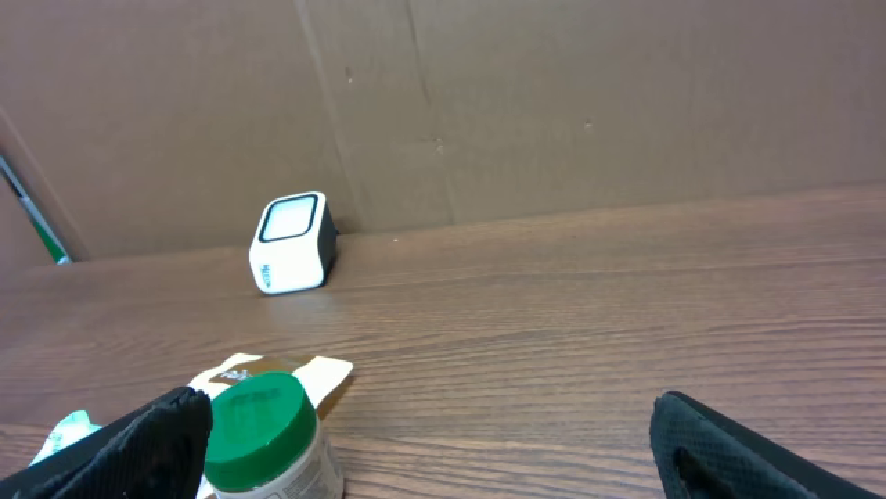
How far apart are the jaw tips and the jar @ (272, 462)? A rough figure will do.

Distance is 18 cm.

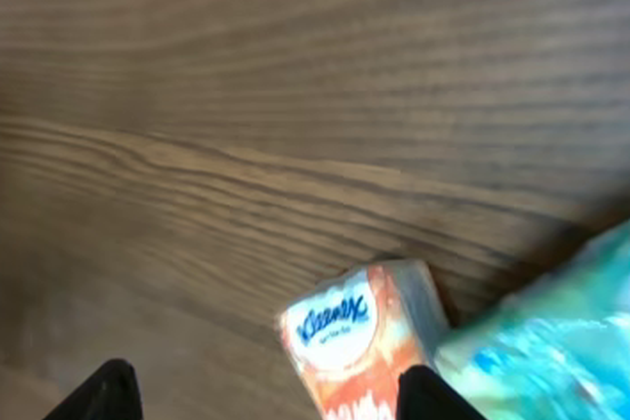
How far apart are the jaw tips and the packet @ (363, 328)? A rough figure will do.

Distance is 9 cm.

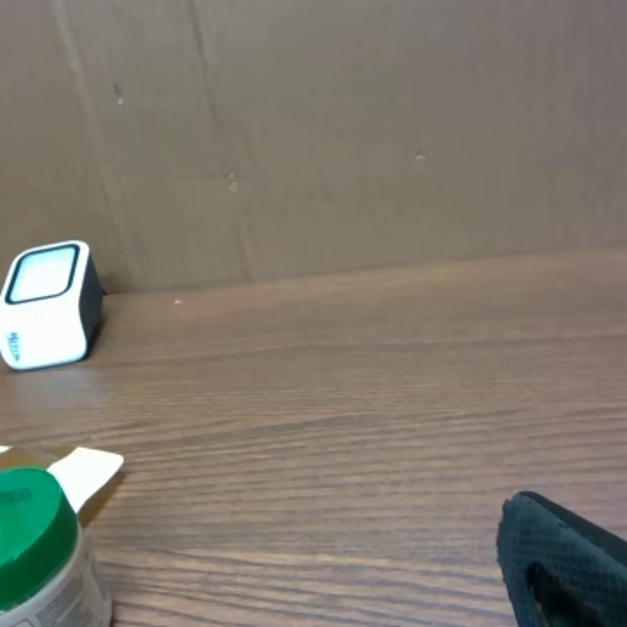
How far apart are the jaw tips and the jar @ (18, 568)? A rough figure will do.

Distance is 18 cm.

